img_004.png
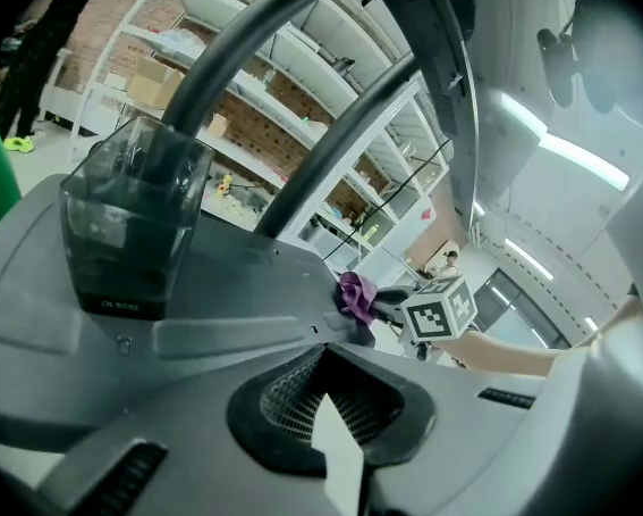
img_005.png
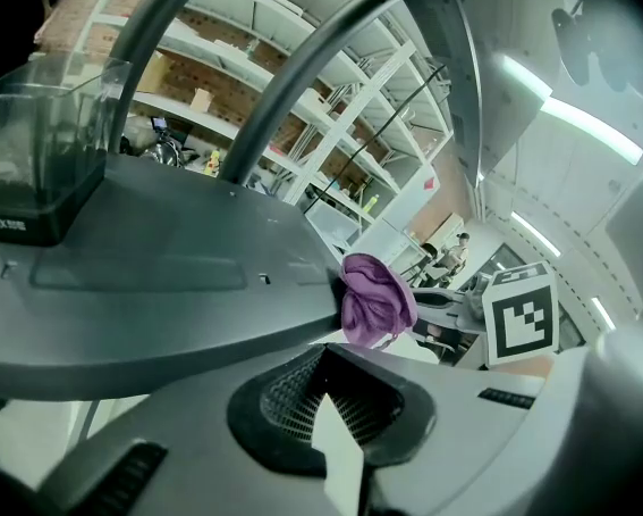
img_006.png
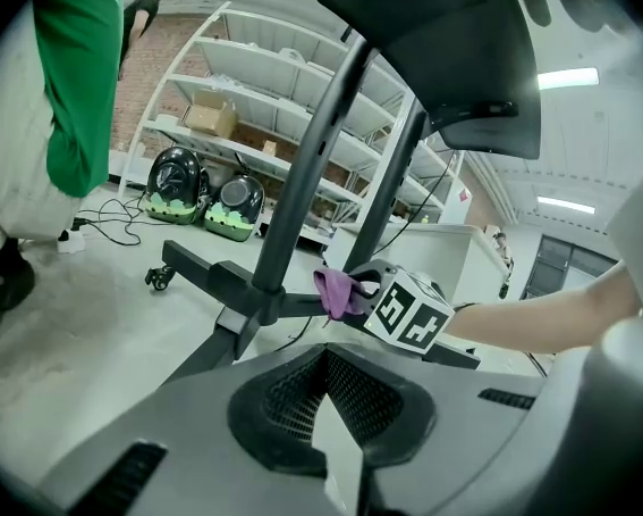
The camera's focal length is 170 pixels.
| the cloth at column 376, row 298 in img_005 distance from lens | 0.18 meters |
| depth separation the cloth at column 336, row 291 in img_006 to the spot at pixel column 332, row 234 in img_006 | 1.20 meters |
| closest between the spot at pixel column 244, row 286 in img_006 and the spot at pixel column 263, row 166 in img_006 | the spot at pixel column 244, row 286 in img_006 |
